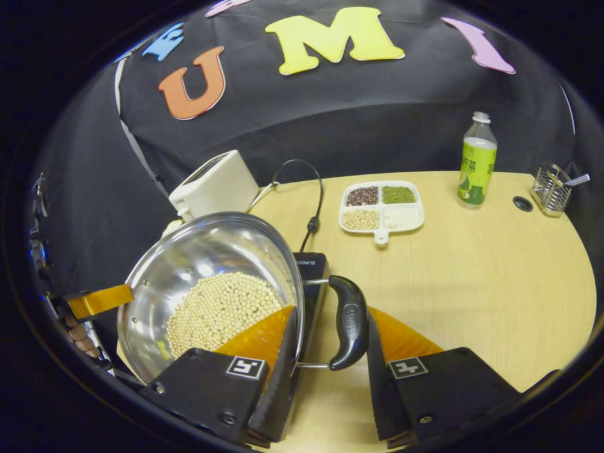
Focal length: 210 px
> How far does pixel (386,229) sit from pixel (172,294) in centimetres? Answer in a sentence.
The direct distance between pixel (172,294) and pixel (386,229) works out to 36.1 centimetres.
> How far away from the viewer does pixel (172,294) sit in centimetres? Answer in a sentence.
The distance between the camera and pixel (172,294) comes out to 23.1 centimetres.
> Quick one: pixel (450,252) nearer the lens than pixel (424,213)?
Yes
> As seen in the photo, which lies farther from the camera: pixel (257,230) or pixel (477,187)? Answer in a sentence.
Between pixel (257,230) and pixel (477,187), the one lying at greater depth is pixel (477,187).
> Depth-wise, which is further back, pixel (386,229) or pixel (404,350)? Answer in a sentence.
Between pixel (386,229) and pixel (404,350), the more distant from the lens is pixel (386,229).
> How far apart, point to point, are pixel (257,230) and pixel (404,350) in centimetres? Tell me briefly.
Pixel (257,230) and pixel (404,350) sit about 17.9 centimetres from each other.
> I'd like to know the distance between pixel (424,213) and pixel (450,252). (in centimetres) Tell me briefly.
The distance separating pixel (424,213) and pixel (450,252) is roughly 11.1 centimetres.
